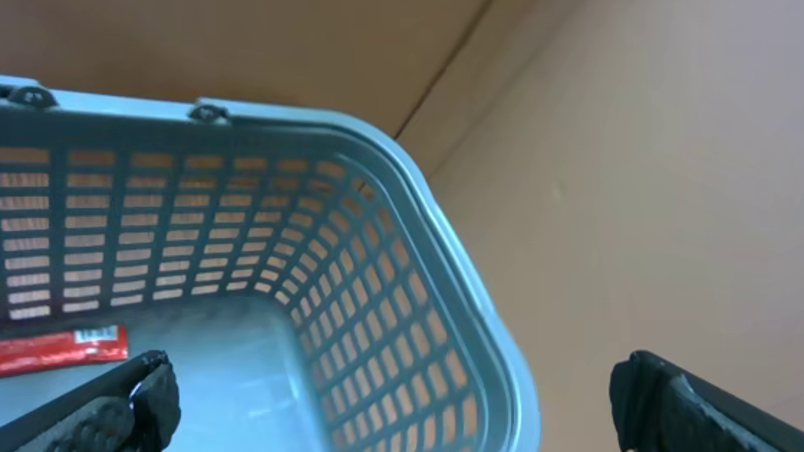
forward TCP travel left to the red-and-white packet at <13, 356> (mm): 217
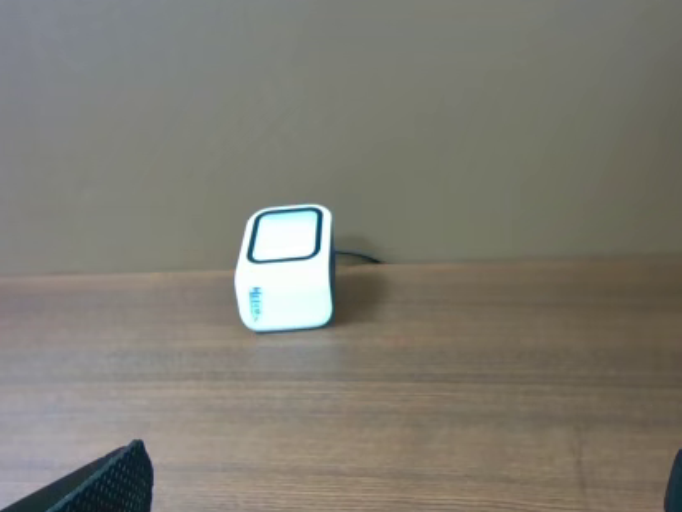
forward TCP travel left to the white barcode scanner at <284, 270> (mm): 387
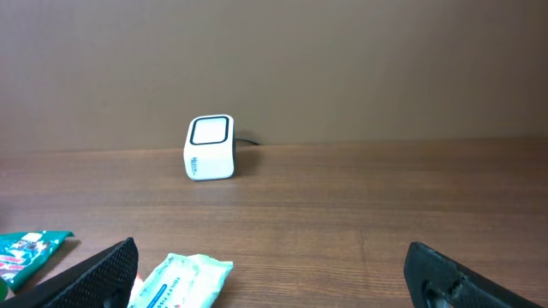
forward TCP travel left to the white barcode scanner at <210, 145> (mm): 396
